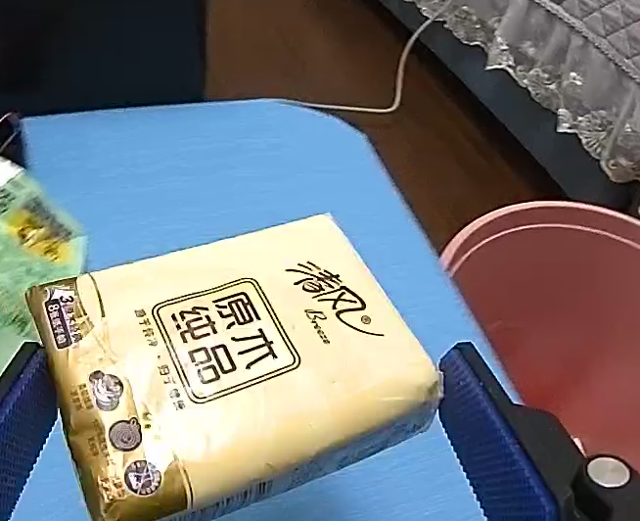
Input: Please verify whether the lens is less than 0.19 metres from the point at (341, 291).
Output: Yes.
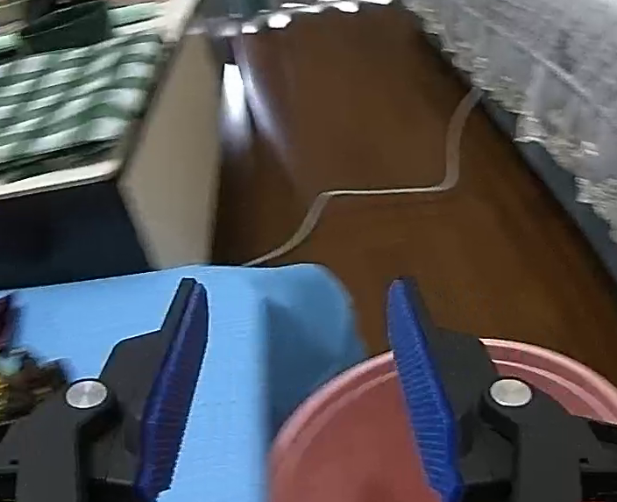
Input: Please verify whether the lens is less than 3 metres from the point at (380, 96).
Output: Yes.
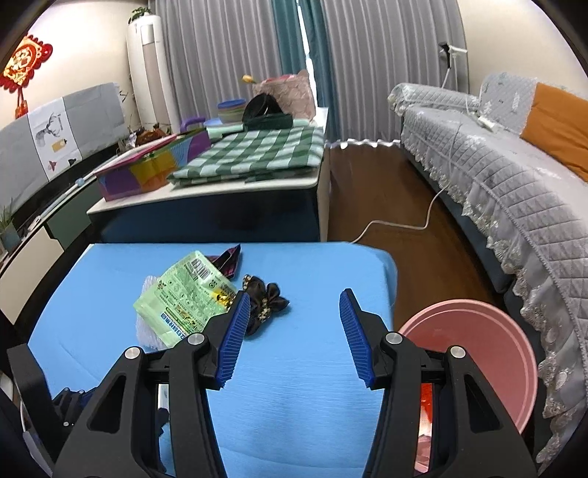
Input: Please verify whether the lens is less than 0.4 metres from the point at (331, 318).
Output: Yes.
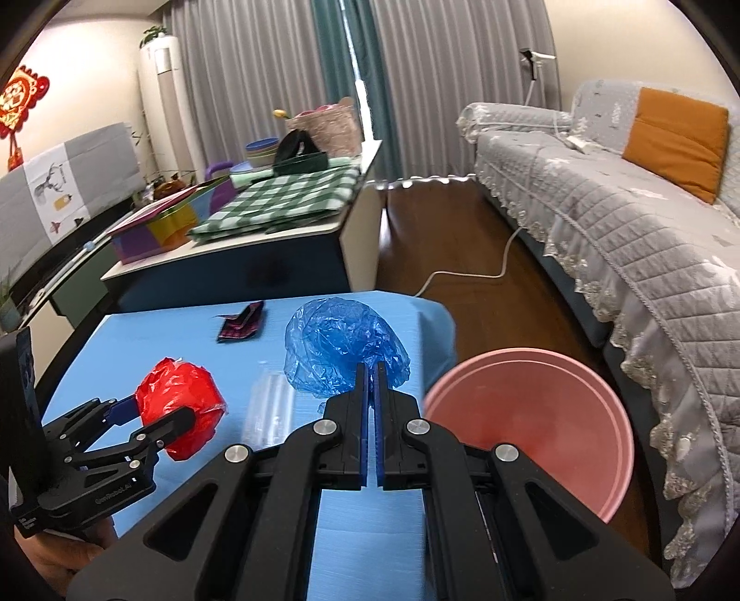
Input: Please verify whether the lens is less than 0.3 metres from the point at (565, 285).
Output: No.
